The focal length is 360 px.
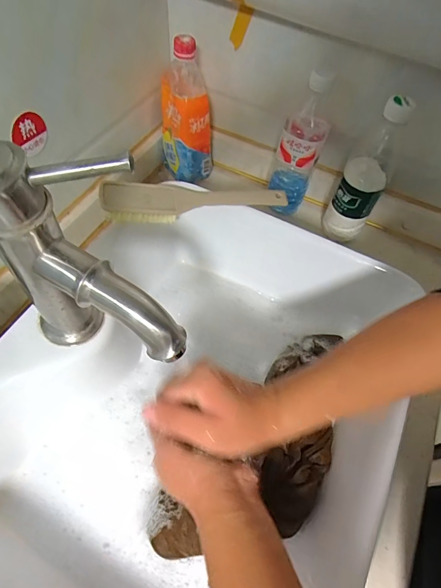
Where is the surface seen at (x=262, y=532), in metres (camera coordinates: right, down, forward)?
(0.029, 0.163, 0.244)

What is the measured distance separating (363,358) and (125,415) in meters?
0.265

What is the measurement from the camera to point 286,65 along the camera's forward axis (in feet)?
1.624

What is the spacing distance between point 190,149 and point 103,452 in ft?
1.474

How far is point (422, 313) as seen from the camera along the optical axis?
11.40 inches

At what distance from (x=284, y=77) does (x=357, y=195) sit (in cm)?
20.0

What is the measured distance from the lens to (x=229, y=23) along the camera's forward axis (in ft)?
1.616

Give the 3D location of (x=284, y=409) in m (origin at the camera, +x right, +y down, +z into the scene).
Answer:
(0.050, 0.091, 0.278)

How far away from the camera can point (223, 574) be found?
22.4cm

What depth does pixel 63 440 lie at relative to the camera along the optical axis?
0.387 m

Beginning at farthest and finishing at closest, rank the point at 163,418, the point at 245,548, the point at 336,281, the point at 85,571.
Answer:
the point at 336,281 → the point at 85,571 → the point at 163,418 → the point at 245,548

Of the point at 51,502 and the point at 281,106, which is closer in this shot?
the point at 51,502

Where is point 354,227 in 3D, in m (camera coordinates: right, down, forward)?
(0.215, -0.107, 0.571)

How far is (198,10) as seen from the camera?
49.1 cm

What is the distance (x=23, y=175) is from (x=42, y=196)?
2.6cm

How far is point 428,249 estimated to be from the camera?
0.617 meters

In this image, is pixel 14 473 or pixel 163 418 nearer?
pixel 163 418

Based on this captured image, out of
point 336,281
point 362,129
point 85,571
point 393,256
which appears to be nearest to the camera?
point 85,571

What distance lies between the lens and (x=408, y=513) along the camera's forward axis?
1.302ft

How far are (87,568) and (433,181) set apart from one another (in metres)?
0.667

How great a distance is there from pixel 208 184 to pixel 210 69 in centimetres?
17.6

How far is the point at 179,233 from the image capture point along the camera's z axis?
498mm
